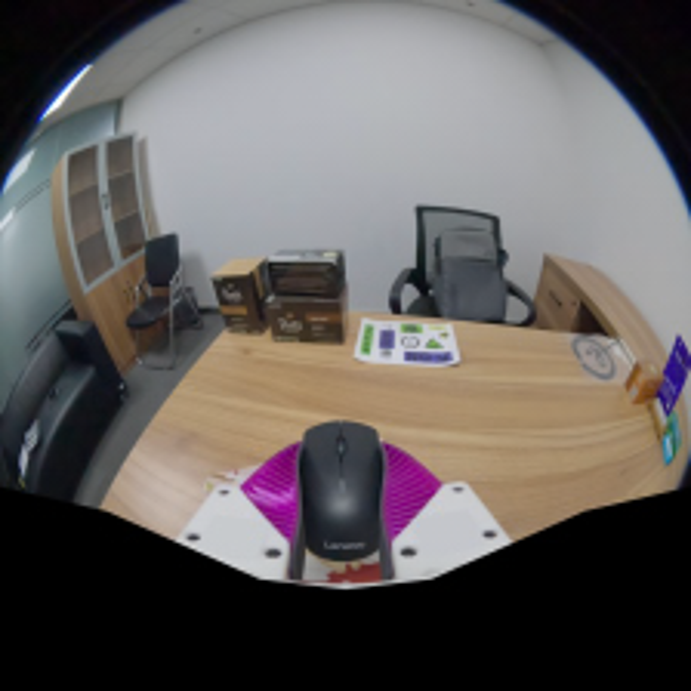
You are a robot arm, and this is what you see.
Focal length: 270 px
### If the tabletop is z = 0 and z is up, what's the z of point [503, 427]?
Its height is 0.0 inches.

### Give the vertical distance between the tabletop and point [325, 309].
Its height is 3.2 inches.

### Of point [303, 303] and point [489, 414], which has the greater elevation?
It's point [303, 303].

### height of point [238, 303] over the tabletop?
It's 3.3 inches up.

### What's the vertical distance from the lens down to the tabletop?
It's 12.8 inches up.

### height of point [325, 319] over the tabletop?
It's 2.3 inches up.

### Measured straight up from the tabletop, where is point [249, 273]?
Its height is 5.8 inches.

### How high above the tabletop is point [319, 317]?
It's 2.5 inches up.

